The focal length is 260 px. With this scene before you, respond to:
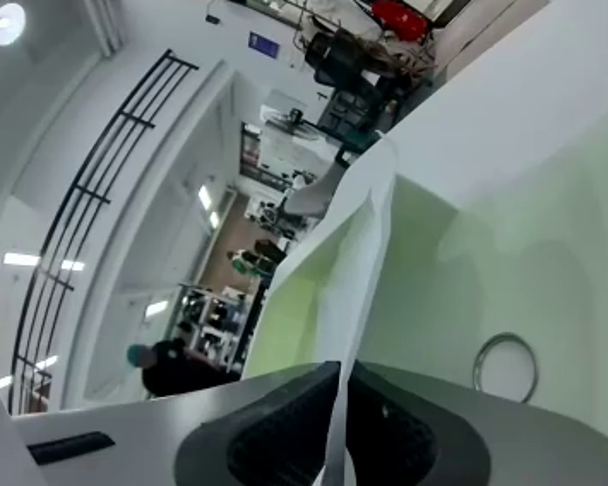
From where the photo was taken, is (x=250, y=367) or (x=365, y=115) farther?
(x=365, y=115)

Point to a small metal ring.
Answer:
(506, 365)

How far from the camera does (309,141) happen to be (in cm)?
415.5

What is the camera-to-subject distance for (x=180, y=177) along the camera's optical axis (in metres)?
4.306

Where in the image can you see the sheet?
(360,264)

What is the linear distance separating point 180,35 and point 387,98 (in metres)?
3.542

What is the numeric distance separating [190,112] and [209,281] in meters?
3.288

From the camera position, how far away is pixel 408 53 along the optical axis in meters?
2.226

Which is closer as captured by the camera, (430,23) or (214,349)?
(430,23)

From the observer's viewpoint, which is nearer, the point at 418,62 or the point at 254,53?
the point at 418,62

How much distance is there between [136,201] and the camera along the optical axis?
10.422 ft

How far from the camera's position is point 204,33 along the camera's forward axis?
3.159 meters

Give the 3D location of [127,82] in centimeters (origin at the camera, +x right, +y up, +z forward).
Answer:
(-293.5, 254.7, 348.7)

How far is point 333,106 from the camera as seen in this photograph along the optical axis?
3581 millimetres

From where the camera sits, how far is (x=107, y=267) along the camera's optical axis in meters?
2.982

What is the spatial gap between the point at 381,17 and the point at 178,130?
9.681ft

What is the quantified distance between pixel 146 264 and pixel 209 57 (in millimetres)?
3572

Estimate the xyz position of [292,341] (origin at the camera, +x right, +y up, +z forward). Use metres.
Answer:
(-0.014, -0.101, 0.258)

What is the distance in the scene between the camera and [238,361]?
1.567 m
